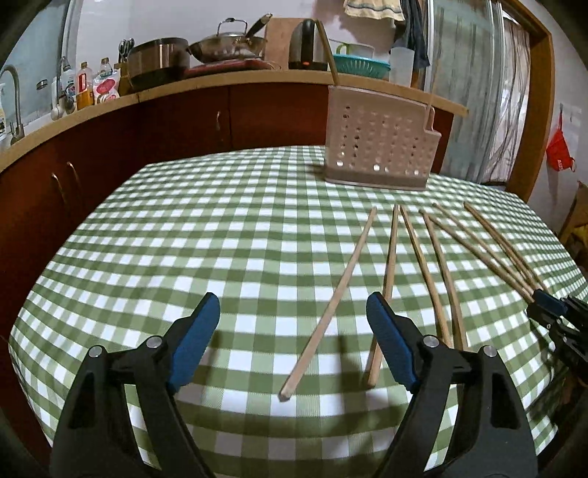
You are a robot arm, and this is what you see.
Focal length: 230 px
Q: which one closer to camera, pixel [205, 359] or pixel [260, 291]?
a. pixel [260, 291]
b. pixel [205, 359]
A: b.
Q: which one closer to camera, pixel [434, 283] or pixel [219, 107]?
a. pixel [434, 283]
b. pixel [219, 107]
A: a.
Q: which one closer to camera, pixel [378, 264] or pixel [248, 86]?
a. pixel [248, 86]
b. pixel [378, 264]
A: b.
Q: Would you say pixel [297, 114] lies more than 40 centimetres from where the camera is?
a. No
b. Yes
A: b.
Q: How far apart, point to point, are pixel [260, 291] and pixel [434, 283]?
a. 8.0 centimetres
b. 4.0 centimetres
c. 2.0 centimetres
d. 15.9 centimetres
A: d.
